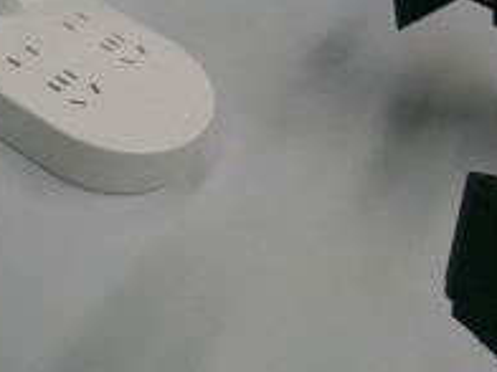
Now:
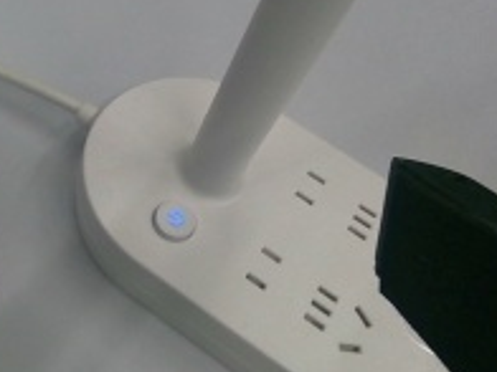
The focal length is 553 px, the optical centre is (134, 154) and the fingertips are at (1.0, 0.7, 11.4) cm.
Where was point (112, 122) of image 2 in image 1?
out of view
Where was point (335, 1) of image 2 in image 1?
out of view
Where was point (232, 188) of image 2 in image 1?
[6, 9]
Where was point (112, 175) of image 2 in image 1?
out of view
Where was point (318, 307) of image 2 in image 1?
[60, 80]
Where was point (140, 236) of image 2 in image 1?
out of view
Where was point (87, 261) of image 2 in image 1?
out of view
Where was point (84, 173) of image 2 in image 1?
out of view
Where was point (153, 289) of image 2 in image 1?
out of view
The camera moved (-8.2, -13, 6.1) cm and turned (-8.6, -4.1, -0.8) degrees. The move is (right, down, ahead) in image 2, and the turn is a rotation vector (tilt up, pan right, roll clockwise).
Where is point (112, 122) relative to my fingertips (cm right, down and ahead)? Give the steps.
Same point in image 1: out of view, so can't triangulate
Depth ≈ 22.3 cm
Right of the camera = (x - centre x) * depth / focal length = (112 - 134) * 22.3 / 553 = -0.9 cm
Down from the camera = (y - centre y) * depth / focal length = (122 - 154) * 22.3 / 553 = -1.3 cm
Offset = (right, down, depth) - fingertips = (-0.9, -1.3, 22.3) - (1.0, 0.7, 11.4) = (-1.9, -2.0, 10.9) cm
Between the fingers? no
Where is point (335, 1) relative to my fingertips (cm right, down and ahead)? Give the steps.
Same point in image 1: out of view, so can't triangulate
Depth ≈ 13.4 cm
Right of the camera = (x - centre x) * depth / focal length = (335 - 134) * 13.4 / 553 = 4.9 cm
Down from the camera = (y - centre y) * depth / focal length = (1 - 154) * 13.4 / 553 = -3.7 cm
Offset = (right, down, depth) - fingertips = (4.9, -3.7, 13.4) - (1.0, 0.7, 11.4) = (3.9, -4.4, 2.0) cm
Between the fingers? no
